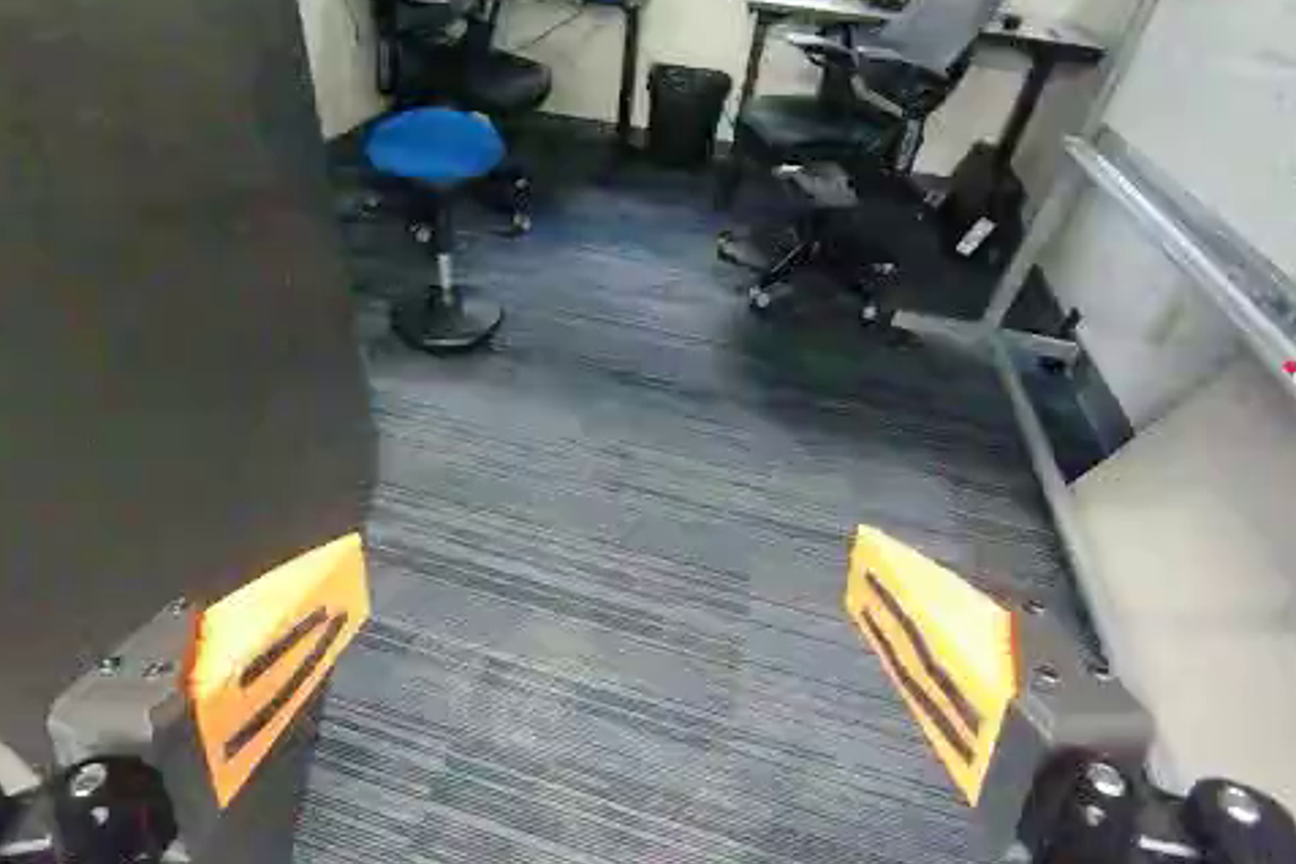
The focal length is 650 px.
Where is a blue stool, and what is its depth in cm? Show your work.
Pixel: (427, 148)
Edges: (436, 110), (436, 351)
Size in the image = 351 - 110 = 241 px
Physical size ~ 60.2 cm
Distance from the camera = focal length * physical size / size in the image = 650 * 60.2 / 241 = 162.4 cm
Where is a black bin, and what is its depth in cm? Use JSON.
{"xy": [688, 99], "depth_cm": 285.9}
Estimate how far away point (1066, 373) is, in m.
1.95
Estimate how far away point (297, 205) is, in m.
0.88
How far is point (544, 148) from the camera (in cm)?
312.7
